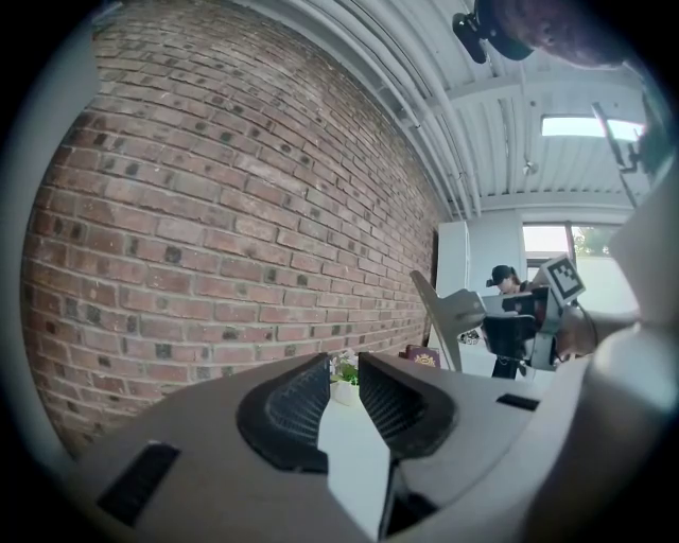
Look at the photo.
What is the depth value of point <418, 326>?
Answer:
123.3 cm from the camera.
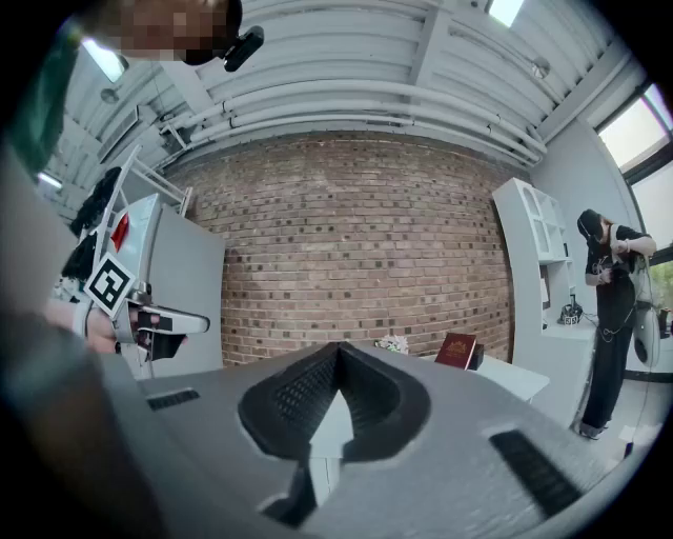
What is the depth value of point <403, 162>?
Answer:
109.4 cm from the camera.
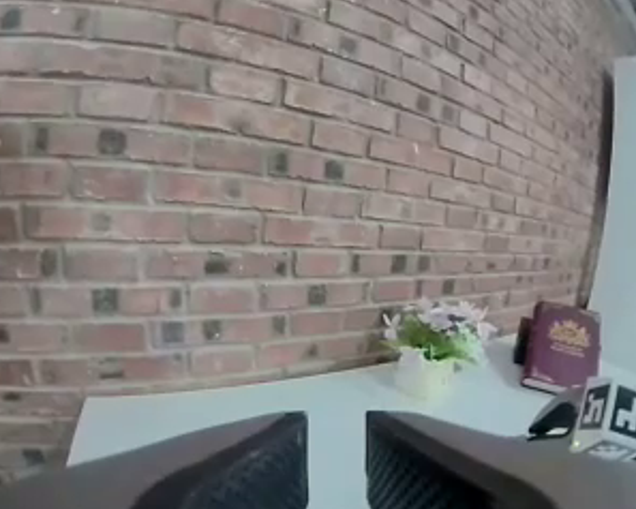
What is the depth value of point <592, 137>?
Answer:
105.3 cm from the camera.
